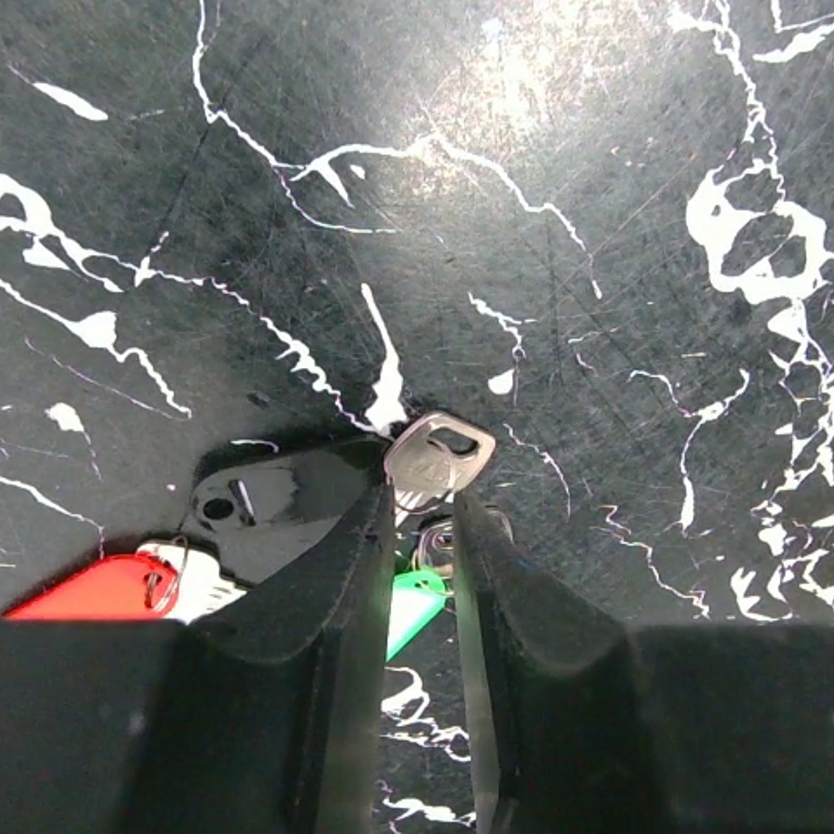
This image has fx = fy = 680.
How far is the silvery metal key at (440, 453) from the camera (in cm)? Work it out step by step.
Real span: about 2.4 cm
Edge pixels: (392, 482), (482, 429)
Span in pixels = sqrt((482 - 392)^2 + (482 - 429)^2) = 104 px
Distance from the camera = focal length * real span / span in pixels = 680 * 2.4 / 104 = 15.7 cm
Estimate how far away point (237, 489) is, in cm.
15.3
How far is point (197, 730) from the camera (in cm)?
4.7
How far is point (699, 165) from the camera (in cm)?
13.4
